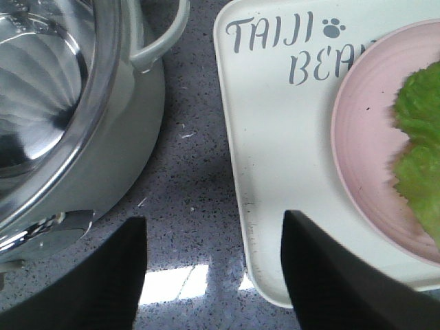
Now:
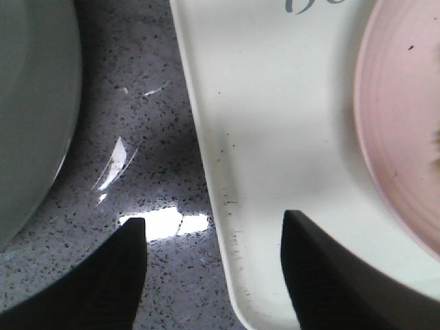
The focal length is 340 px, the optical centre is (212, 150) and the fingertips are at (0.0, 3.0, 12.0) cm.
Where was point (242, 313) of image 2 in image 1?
[256, 283]
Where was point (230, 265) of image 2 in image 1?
[248, 247]
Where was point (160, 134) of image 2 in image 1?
[203, 155]
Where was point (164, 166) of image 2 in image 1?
[205, 176]
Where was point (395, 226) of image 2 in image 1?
[364, 224]
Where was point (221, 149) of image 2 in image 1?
[244, 166]
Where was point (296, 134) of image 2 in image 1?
[295, 159]
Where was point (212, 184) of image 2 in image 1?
[238, 188]
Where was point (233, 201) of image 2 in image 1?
[251, 202]
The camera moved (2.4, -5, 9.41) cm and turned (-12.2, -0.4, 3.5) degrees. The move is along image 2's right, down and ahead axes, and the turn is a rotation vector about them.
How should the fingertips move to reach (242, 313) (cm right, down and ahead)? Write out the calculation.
Match in image 1: (256, 283)
Lens distortion: small
With the camera's turn undone = (256, 283) rotated by (12.2, 0.4, -3.5) degrees = (261, 202)
Shift in y = 202 - 313 = -111 px
Pixels from centre = 202 - 150 = 52 px
Depth = (focal length × move down - pixels from centre × move ahead) / shift = (340 × (-5) - 52 × 9.41) / (-111) = (-1700 - 489.32) / (-111) = -2189.32 / (-111) = 19.7 cm
Right of the camera = (x - centre x) × depth / focal length = (242 - 212) × 19.7 / 340 = 1.7 cm
Down from the camera = (y - centre y) × depth / focal length = (313 - 150) × 19.7 / 340 = 9.4 cm
Offset = (right, down, depth) - fingertips = (1.7, 9.4, 19.7) - (0.0, 3.0, 12.0) = (1.7, 6.4, 7.7) cm
Between the fingers? no
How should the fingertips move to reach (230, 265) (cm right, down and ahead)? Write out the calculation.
Match in image 1: (248, 247)
Lens distortion: small
With the camera's turn undone = (248, 247) rotated by (12.2, 0.4, -3.5) degrees = (253, 170)
Shift in y = 170 - 265 = -95 px
Pixels from centre = 170 - 150 = 20 px
Depth = (focal length × move down - pixels from centre × move ahead) / shift = (340 × (-5) - 20 × 9.41) / (-95) = (-1700 - 188.2) / (-95) = -1888.2 / (-95) = 19.9 cm
Right of the camera = (x - centre x) × depth / focal length = (230 - 212) × 19.9 / 340 = 1.1 cm
Down from the camera = (y - centre y) × depth / focal length = (265 - 150) × 19.9 / 340 = 6.7 cm
Offset = (right, down, depth) - fingertips = (1.1, 6.7, 19.9) - (0.0, 3.0, 12.0) = (1.1, 3.7, 7.9) cm
Between the fingers? no
